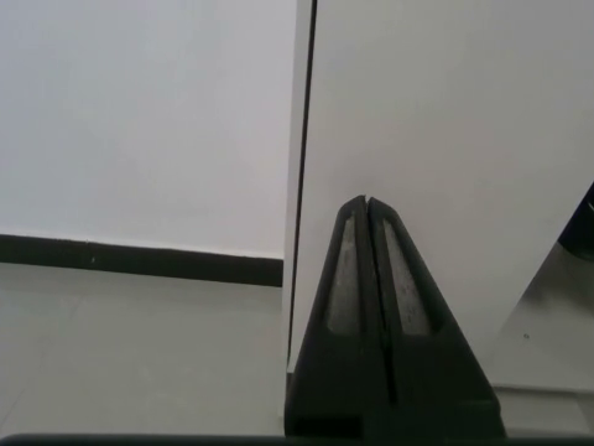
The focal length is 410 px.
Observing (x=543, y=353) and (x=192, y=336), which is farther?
(x=192, y=336)

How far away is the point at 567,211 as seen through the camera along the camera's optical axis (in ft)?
0.985

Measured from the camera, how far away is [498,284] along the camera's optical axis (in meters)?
0.355

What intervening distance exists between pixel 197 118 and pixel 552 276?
1.936ft

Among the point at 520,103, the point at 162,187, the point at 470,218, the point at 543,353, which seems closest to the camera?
the point at 520,103

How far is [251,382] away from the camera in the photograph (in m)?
0.601

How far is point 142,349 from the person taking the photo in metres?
0.634

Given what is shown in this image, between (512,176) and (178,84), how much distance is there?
1.370 feet

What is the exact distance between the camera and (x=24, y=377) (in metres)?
0.599

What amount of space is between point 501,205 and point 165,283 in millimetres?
591

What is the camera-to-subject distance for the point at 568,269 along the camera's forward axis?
628mm

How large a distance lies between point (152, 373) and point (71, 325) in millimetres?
164

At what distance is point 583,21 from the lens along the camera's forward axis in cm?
21.5

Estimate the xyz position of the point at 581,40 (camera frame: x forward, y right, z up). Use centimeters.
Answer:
(22.1, 16.5, 10.6)

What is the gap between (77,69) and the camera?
53.1cm

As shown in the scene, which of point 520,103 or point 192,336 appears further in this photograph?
point 192,336

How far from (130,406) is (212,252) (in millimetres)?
254

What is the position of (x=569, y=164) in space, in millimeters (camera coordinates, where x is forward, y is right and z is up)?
(273, 195, 42)

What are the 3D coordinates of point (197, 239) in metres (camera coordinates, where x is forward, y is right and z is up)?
(0.688, -0.163, -0.028)

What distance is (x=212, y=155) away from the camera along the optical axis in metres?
0.588

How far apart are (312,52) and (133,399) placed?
1.765 feet

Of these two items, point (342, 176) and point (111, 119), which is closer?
point (342, 176)

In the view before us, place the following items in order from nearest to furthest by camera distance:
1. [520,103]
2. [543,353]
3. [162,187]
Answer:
[520,103], [543,353], [162,187]
